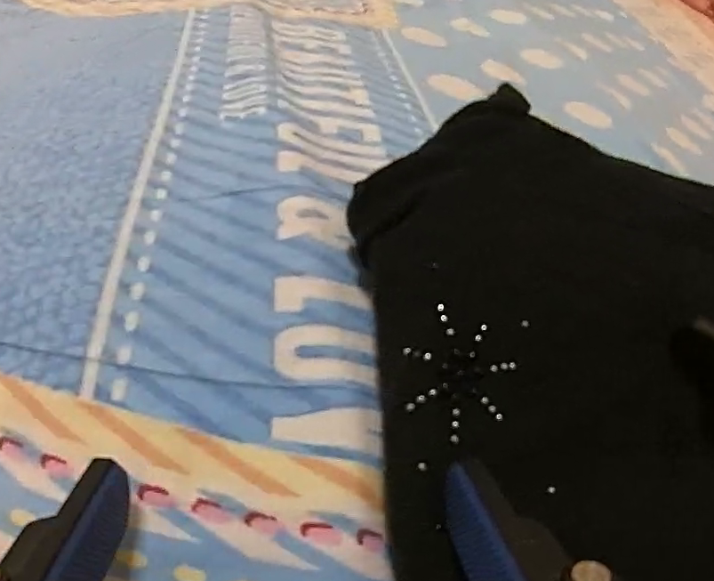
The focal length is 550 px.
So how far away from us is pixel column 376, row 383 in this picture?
approx. 14.9 centimetres

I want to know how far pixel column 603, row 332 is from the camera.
approx. 14.5 centimetres

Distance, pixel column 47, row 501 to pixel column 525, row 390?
approx. 12.4 centimetres

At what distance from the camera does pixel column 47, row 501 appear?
approx. 10.9 centimetres

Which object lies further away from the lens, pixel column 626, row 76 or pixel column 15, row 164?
pixel column 626, row 76

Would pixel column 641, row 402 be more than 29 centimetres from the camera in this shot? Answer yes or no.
no

